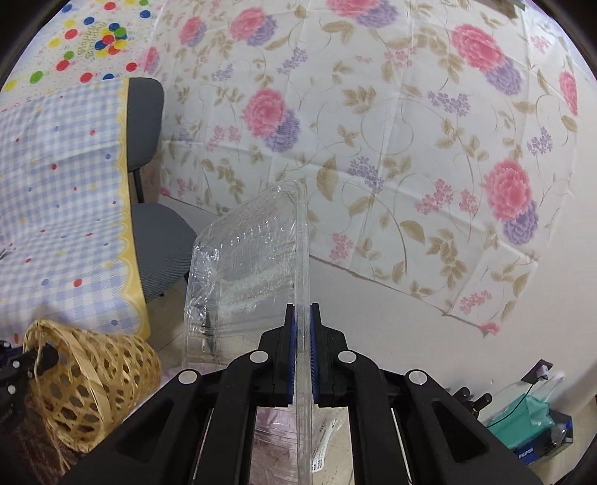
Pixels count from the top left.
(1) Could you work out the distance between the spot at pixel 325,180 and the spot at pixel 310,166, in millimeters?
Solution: approximately 40 millimeters
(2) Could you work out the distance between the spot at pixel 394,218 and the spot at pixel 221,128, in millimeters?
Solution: approximately 446 millimeters
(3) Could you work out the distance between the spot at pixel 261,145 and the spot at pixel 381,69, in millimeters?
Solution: approximately 293 millimeters
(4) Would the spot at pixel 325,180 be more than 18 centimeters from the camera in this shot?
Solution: yep
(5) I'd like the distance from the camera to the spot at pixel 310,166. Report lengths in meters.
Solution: approximately 0.424 meters
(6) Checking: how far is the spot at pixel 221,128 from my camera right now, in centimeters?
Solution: approximately 47.7 centimeters
